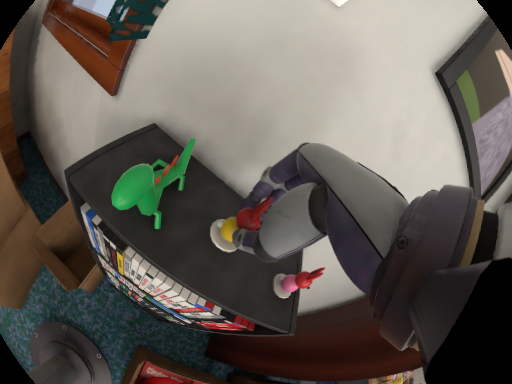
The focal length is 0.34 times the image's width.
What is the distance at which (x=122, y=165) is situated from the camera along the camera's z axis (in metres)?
0.187

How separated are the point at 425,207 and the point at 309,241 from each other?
6.0cm

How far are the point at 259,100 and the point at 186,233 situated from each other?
0.207 metres

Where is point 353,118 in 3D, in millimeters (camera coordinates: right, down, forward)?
(140, -105, 211)

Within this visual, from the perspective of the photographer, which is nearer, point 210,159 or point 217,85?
point 217,85

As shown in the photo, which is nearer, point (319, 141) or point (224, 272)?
point (224, 272)

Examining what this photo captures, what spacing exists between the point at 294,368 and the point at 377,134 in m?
0.755

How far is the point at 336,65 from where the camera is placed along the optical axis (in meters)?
0.177

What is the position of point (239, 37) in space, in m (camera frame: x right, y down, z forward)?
(-0.023, -0.219, 0.181)

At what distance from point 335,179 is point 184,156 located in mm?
211

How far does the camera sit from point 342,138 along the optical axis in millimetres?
231

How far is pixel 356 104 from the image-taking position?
7.82 inches

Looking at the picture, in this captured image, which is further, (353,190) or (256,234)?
(256,234)

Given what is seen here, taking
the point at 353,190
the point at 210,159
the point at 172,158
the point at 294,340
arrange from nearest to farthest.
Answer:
the point at 353,190, the point at 172,158, the point at 210,159, the point at 294,340

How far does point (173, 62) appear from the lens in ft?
0.705

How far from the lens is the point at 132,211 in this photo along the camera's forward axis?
168 mm

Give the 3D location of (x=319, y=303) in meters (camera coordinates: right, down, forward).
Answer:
(0.233, 0.408, 0.527)

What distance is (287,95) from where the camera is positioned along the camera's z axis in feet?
0.715

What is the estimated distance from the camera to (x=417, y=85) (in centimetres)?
14.7

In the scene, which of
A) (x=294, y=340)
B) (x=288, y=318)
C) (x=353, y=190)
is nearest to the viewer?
(x=353, y=190)

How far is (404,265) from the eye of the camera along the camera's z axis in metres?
0.034

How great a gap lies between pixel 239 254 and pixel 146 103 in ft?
1.057

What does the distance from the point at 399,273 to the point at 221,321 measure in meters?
0.304
